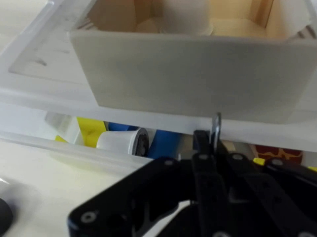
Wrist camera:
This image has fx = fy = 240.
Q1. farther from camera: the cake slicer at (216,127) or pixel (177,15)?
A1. Pixel (177,15)

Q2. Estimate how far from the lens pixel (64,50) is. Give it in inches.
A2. 8.9 in

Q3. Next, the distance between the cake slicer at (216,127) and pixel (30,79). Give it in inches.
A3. 6.3 in

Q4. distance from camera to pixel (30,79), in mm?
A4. 207 mm

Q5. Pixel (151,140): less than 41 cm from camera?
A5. Yes

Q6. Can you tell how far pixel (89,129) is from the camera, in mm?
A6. 292 mm

